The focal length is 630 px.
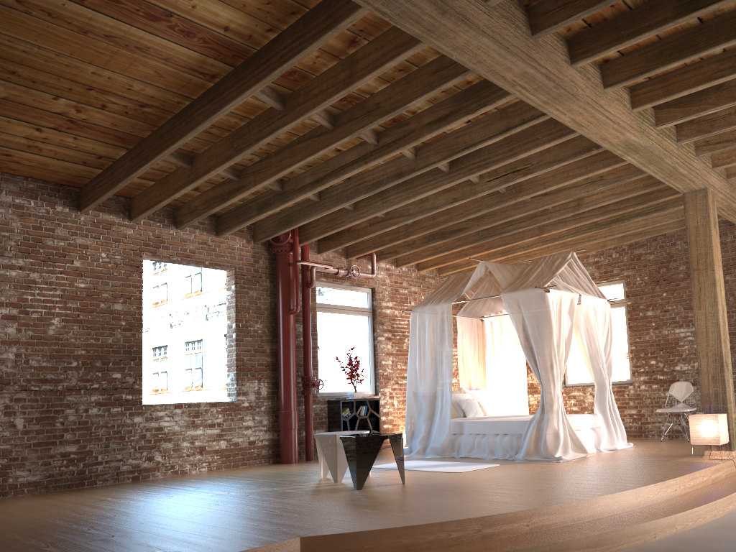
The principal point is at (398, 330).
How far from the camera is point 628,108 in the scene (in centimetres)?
584

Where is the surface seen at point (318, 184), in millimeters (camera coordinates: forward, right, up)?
(7104, -913, 1641)

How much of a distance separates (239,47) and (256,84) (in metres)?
0.30

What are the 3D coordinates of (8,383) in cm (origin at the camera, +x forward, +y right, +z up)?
(653, -402, -54)

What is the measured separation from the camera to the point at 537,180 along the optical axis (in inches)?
310

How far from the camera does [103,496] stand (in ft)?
20.3

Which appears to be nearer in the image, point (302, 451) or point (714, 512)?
point (714, 512)

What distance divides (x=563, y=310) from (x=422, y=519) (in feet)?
14.6

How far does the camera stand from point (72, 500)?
598cm

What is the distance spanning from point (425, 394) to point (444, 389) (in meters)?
0.33

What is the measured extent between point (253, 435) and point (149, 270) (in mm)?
27598

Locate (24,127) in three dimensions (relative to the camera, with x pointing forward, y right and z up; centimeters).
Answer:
(579, -344, 186)

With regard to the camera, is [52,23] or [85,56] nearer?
[52,23]

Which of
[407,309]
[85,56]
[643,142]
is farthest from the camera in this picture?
[407,309]

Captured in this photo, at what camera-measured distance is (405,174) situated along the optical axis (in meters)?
7.00

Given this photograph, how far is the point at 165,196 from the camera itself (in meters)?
7.08

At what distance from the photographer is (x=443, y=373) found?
8795 mm

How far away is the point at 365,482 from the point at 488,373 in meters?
4.65

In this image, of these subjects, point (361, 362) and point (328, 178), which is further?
point (361, 362)

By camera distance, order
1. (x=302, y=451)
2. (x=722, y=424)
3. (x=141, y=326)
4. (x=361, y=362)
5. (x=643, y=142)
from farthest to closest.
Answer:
(x=361, y=362)
(x=302, y=451)
(x=141, y=326)
(x=722, y=424)
(x=643, y=142)

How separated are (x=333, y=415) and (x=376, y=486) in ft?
11.8

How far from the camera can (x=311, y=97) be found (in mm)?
5375

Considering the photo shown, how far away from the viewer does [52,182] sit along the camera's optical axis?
277 inches
